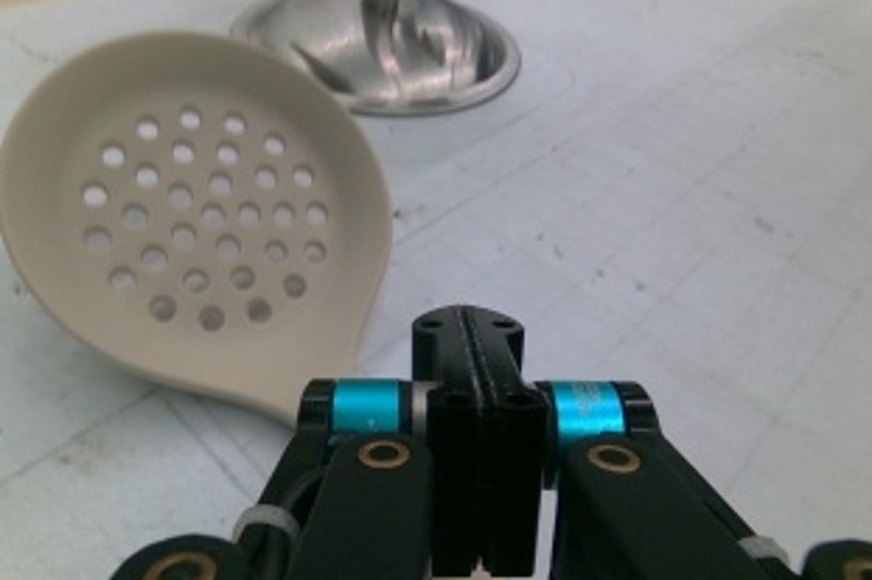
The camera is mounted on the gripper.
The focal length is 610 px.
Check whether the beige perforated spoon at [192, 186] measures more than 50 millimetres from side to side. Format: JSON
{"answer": true}

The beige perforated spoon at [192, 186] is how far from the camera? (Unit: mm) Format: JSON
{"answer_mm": 176}

